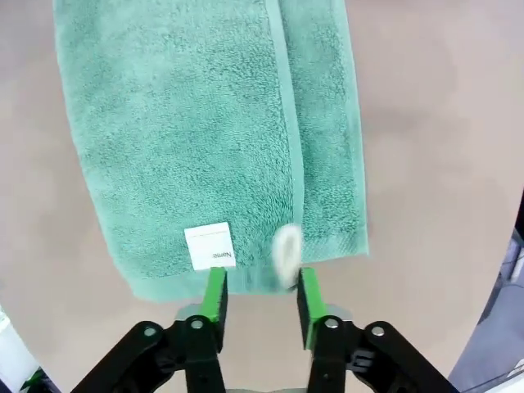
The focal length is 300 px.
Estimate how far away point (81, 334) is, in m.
0.266
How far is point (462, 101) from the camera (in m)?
0.172
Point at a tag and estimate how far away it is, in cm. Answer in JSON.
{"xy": [210, 245], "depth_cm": 21.4}
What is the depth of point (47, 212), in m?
0.208
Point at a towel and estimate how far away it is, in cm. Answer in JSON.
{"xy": [189, 132], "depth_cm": 18.3}
